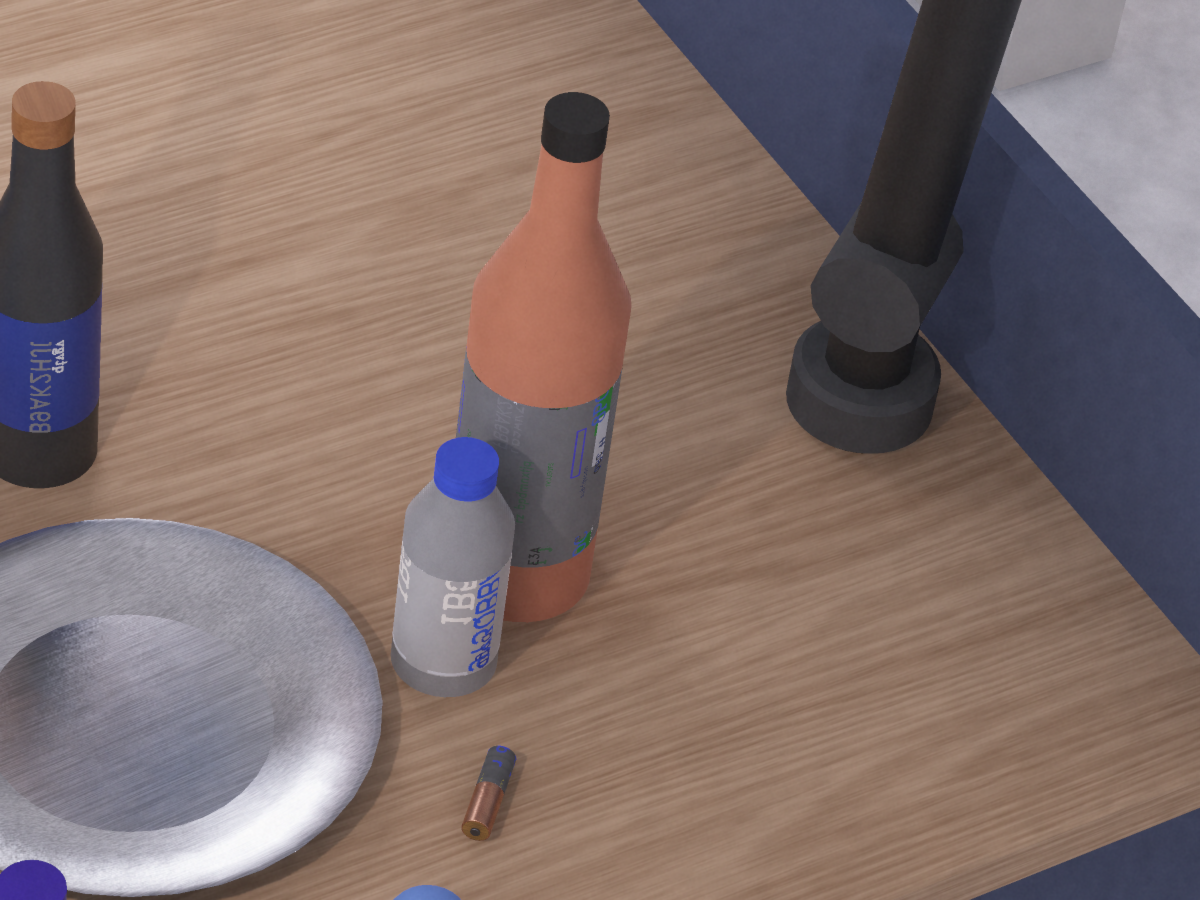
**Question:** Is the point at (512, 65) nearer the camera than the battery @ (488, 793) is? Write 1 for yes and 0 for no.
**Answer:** 0

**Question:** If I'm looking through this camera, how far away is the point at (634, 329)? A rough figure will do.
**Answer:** 2.2 metres

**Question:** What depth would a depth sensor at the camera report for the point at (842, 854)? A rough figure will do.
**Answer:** 1.9 metres

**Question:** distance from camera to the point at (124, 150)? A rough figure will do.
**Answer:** 2.2 metres

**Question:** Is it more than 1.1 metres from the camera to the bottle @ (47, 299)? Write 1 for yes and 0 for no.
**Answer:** 1

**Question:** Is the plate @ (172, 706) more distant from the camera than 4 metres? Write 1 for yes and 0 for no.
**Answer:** 0

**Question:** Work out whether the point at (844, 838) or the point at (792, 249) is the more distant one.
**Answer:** the point at (792, 249)

